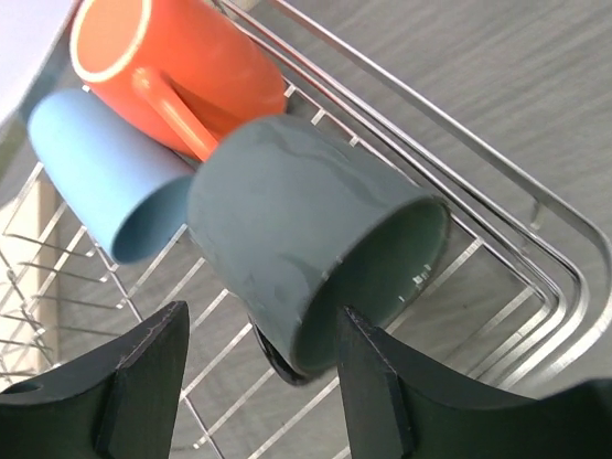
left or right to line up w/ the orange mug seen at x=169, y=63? left
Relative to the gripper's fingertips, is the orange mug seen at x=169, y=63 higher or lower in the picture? higher
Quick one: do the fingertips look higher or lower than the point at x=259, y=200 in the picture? lower
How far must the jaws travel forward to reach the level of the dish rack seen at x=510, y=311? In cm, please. 3.6
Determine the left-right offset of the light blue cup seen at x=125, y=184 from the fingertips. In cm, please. 7.8 to the left
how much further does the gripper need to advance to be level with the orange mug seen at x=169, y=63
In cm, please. 11.0
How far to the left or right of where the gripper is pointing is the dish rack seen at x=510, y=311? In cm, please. 12.2 to the right
